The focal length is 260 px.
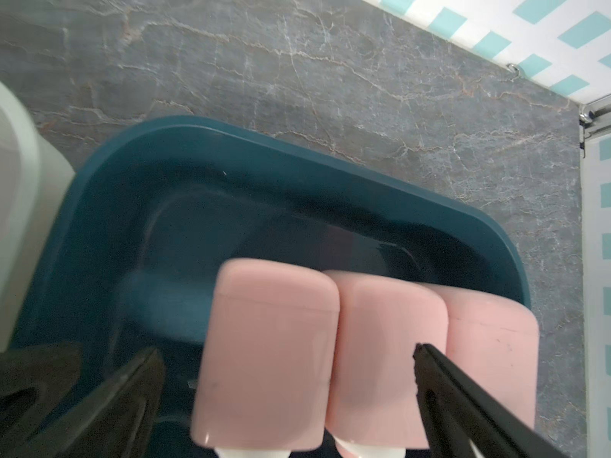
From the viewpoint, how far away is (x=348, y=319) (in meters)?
0.115

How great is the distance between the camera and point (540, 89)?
304 millimetres

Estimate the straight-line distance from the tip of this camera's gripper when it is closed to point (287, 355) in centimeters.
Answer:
0.9

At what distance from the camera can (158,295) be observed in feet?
0.516

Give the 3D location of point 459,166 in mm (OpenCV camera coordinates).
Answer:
(144, -56, 253)

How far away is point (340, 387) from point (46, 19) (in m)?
0.274

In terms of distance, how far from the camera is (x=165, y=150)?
12.4 centimetres

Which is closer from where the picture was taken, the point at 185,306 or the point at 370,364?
the point at 370,364

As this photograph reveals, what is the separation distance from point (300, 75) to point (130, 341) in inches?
8.61

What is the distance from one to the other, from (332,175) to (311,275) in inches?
2.23

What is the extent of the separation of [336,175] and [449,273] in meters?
0.127

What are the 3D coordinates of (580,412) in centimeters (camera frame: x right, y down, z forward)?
(25.2, 15.8, 26.3)

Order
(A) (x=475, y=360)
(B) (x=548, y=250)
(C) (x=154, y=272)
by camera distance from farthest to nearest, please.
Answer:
(B) (x=548, y=250) > (C) (x=154, y=272) > (A) (x=475, y=360)

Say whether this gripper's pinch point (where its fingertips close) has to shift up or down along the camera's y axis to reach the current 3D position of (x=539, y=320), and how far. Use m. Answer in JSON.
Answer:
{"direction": "down", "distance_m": 0.032}

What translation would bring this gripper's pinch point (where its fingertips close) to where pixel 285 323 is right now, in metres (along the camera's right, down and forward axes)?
(-0.001, -0.012, 0.010)

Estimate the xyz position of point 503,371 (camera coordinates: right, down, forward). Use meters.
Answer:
(0.094, 0.063, 0.132)

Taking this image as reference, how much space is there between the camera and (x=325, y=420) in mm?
112

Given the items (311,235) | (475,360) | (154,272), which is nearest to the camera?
(475,360)

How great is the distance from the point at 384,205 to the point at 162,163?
134mm

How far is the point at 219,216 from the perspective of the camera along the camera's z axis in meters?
0.174

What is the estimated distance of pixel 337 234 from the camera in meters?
0.201

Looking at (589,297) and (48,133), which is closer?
(48,133)

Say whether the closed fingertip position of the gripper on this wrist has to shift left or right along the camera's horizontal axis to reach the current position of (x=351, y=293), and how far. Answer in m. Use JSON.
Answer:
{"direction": "right", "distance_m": 0.027}

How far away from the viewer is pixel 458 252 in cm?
19.0

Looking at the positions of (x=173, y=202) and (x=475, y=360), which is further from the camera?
(x=173, y=202)

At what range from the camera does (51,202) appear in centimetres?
10.3

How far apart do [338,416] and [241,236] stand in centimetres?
11.3
